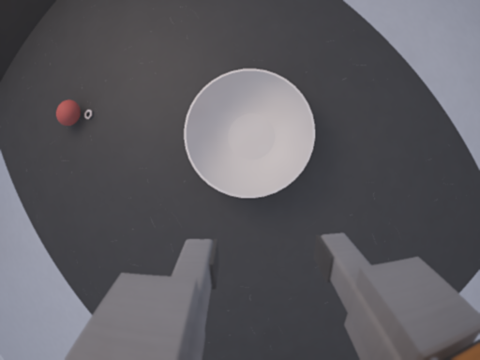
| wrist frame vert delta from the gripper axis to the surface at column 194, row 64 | 15.7cm up |
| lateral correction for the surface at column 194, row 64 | left |
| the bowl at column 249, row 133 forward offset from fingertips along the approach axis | 33.2cm |
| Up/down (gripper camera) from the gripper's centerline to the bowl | up |
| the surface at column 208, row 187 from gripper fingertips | 34.0cm |
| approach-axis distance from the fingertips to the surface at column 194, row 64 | 37.8cm |
